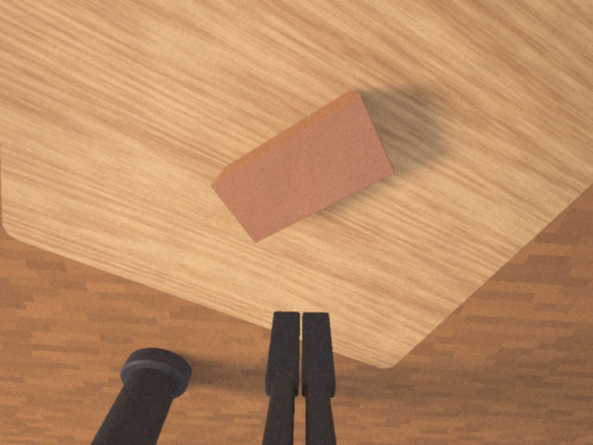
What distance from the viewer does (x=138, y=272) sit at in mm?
310

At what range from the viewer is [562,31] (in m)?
0.20

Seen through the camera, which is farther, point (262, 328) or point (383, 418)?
point (383, 418)

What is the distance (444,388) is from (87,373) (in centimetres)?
51.8

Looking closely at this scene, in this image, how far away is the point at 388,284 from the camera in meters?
0.31

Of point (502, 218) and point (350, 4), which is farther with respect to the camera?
point (502, 218)

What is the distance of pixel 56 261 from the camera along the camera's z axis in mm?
307

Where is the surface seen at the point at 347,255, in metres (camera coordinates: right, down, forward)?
(0.054, 0.035, 0.293)

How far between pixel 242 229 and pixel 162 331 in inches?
7.61

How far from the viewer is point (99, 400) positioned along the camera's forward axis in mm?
438

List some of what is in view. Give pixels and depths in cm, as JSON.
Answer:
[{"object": "box", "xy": [305, 168], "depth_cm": 19.8}]

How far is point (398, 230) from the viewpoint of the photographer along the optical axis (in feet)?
0.91

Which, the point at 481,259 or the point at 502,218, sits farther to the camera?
the point at 481,259

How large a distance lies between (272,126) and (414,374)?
379mm

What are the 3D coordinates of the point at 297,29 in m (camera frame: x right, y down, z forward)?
(0.001, -0.138, 0.199)

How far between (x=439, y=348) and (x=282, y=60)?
0.38 m

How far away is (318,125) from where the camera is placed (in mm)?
184

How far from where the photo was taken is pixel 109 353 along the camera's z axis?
382mm
